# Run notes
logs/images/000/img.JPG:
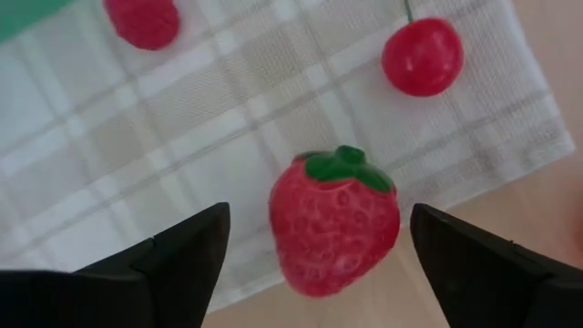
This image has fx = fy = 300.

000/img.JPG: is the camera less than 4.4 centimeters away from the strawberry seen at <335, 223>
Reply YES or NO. NO
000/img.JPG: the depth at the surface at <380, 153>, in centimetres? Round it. about 11 centimeters
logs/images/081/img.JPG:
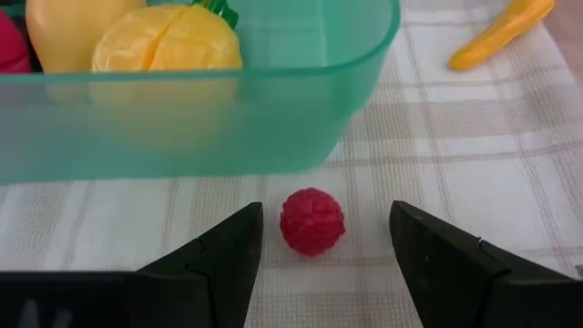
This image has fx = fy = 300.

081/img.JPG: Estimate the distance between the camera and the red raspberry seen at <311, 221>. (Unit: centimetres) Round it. about 10 centimeters
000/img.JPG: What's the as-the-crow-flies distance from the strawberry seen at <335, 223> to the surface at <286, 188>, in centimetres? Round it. about 2 centimeters
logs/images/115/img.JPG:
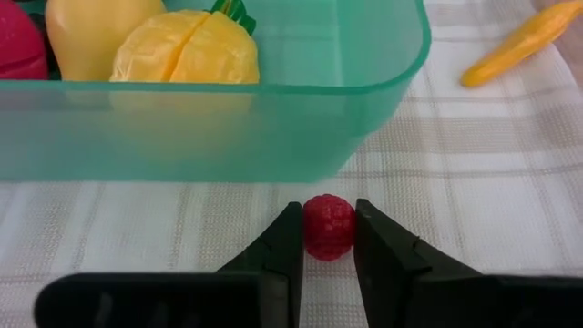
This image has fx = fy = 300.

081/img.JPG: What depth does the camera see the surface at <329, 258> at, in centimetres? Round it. about 11 centimeters
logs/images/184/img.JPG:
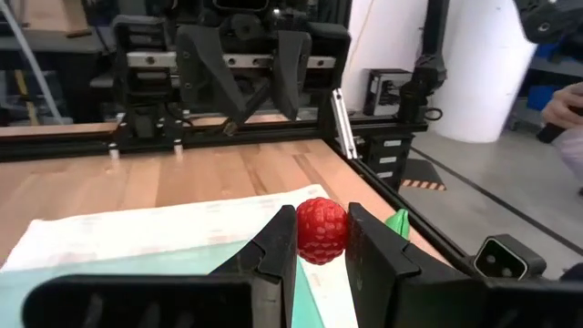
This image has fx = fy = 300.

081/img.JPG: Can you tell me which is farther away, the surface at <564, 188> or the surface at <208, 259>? the surface at <564, 188>
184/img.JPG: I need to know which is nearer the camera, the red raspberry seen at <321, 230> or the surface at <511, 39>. the red raspberry seen at <321, 230>
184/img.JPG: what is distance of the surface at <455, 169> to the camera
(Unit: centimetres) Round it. about 257 centimeters
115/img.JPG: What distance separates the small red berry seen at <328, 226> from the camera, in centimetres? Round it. about 9 centimeters
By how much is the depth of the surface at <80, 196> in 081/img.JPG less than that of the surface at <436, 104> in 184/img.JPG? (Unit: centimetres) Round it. 317 centimeters
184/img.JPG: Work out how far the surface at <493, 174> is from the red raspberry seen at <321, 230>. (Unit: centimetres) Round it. about 300 centimeters
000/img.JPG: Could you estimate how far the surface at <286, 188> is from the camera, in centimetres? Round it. about 9 centimeters
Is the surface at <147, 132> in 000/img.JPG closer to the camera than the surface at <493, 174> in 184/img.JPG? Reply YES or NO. YES
